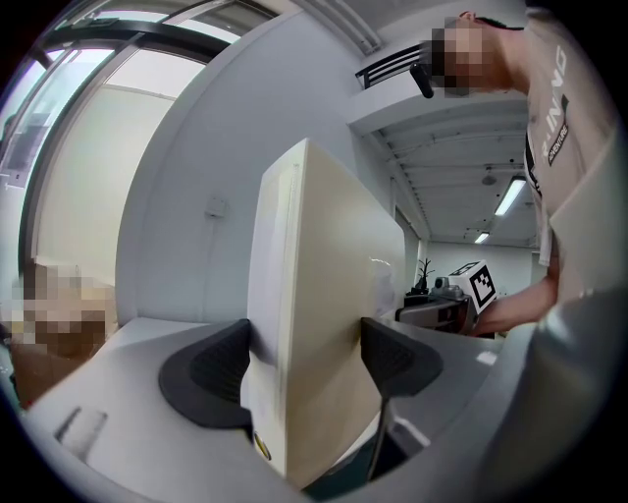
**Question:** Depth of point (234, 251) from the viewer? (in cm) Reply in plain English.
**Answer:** From the lens, point (234, 251) is about 62.5 cm away.

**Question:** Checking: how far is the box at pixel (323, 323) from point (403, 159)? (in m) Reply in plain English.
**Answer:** The distance of the box at pixel (323, 323) from point (403, 159) is about 2.452 m.

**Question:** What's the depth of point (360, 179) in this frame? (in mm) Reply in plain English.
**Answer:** The distance from the camera to point (360, 179) is 1334 mm.

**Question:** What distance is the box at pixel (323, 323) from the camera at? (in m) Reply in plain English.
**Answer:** From the lens, the box at pixel (323, 323) is about 0.069 m away.

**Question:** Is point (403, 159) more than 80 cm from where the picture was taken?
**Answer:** Yes.

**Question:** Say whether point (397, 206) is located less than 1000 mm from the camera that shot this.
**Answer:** No.

